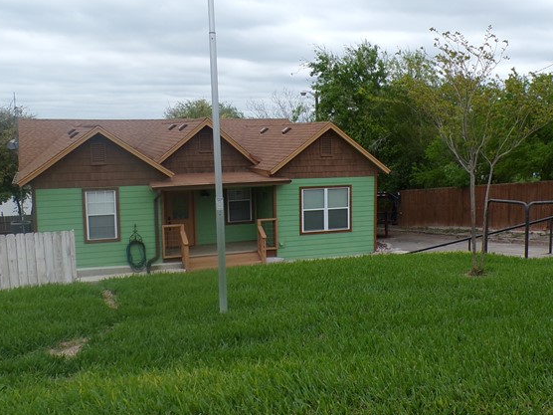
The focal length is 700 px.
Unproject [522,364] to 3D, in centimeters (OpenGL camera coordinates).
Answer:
(185, -118, -508)

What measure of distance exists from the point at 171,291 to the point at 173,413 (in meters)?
5.73

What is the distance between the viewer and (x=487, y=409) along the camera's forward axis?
14.2ft

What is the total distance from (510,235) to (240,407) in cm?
2124

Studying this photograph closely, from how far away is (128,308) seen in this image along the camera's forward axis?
9.04 m

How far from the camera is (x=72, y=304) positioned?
9.46 metres

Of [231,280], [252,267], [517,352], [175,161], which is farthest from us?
[175,161]

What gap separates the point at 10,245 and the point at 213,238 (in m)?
8.69

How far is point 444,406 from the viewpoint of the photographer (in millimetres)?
4390

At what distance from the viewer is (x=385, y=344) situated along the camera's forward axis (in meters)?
5.97

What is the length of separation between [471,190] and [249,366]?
252 inches

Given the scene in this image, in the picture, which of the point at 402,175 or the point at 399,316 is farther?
the point at 402,175

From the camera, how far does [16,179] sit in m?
18.6

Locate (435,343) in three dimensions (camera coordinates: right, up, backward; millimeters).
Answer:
(1366, -1175, -5904)

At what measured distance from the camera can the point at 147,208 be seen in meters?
19.9

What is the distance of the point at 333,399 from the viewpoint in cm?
463

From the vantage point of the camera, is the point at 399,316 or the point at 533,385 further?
the point at 399,316

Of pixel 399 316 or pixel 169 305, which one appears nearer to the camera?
pixel 399 316

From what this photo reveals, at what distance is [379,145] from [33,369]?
27.6 m

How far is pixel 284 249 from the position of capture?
69.8 ft

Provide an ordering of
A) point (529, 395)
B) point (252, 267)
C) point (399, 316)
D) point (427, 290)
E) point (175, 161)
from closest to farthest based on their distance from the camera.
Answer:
point (529, 395) < point (399, 316) < point (427, 290) < point (252, 267) < point (175, 161)

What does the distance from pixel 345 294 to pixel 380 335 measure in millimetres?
2422

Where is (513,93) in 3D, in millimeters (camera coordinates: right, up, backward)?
(3765, 1820, -10813)
